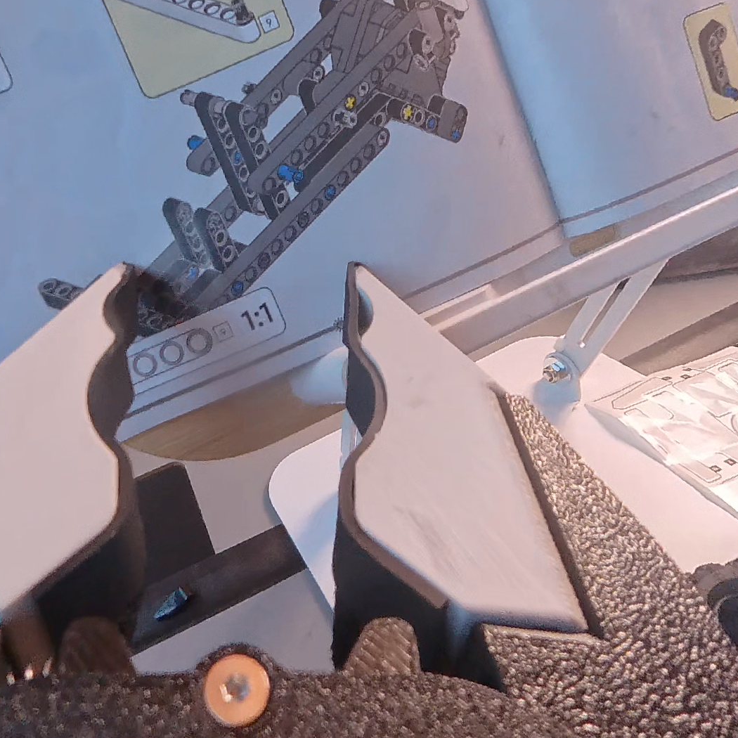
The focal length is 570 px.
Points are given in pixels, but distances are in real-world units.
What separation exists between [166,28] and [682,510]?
0.298 meters

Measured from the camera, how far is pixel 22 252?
0.409 feet

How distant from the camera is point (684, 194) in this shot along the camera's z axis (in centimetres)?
18.4

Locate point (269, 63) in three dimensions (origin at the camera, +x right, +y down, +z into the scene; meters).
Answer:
(-0.027, -0.079, 0.137)

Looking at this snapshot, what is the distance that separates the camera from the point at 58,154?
123 mm

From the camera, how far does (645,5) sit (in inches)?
6.78

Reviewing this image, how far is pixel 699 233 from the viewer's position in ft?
0.605

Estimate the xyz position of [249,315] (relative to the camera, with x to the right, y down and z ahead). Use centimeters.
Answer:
(-3.3, -1.5, 14.6)

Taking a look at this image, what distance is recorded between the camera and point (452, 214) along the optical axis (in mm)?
160

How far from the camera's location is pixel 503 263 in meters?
0.167

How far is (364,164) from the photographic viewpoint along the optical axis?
150mm

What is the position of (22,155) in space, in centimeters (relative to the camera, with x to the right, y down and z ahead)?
(-8.5, -5.3, 12.1)

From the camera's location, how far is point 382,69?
0.147 meters
